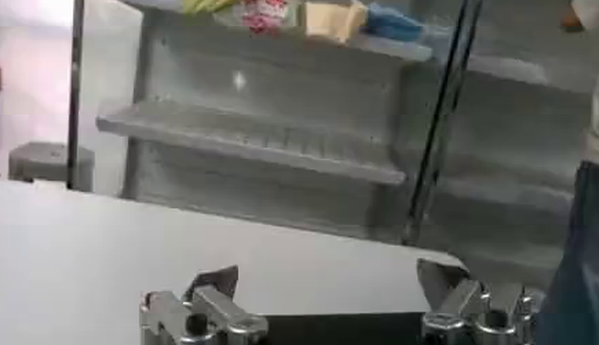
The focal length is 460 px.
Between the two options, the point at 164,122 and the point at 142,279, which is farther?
the point at 164,122

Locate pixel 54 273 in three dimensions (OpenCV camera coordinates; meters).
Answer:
(-0.235, 0.097, 0.446)

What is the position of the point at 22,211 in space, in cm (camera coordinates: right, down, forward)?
(-33.3, 4.7, 56.1)

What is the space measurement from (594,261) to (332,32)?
2.802 ft

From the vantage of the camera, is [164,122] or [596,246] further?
[164,122]

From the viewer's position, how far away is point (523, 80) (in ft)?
4.00

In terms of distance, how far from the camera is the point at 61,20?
6.009ft

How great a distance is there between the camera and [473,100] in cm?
124.4

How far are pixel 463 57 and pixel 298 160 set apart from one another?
1.739 ft

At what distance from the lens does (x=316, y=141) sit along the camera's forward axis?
1.51 metres

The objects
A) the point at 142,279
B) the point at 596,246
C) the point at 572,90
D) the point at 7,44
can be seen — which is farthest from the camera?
the point at 7,44

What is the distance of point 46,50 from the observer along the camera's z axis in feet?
6.13

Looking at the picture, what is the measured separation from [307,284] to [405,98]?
3.938 feet

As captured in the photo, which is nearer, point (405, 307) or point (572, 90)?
point (405, 307)

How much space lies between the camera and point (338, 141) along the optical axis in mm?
1571

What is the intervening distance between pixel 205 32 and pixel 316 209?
0.74m

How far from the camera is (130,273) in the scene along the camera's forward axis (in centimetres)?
46.8

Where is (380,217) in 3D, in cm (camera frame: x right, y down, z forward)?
(30.6, 16.8, 169.8)

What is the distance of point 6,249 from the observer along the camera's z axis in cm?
47.2

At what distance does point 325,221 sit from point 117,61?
89.4 centimetres

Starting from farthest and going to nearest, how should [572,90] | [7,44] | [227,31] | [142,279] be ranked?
[7,44] → [227,31] → [572,90] → [142,279]

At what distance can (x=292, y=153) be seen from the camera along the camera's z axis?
134.3 cm

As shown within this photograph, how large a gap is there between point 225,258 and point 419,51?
3.111 ft
